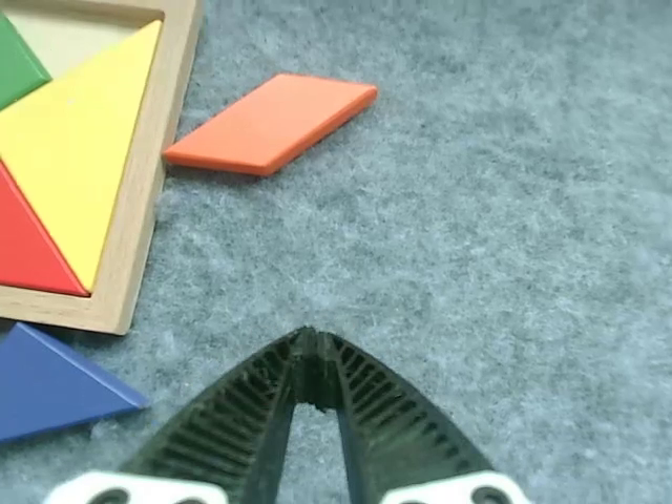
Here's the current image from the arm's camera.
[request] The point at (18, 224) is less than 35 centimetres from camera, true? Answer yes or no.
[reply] yes
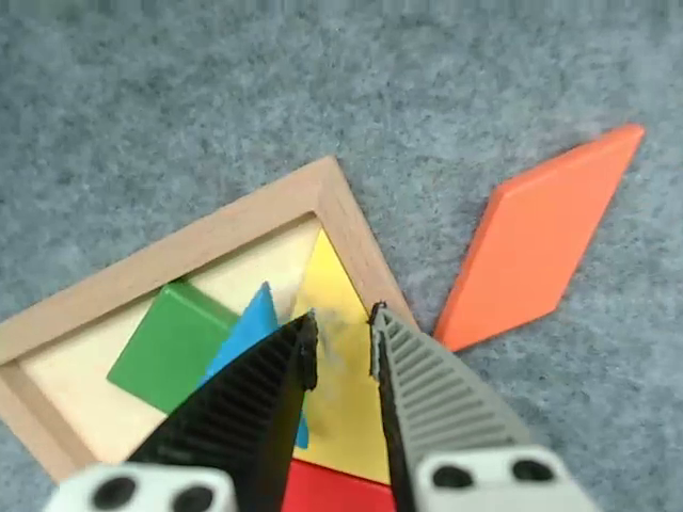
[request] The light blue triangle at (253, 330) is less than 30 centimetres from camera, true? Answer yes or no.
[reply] yes
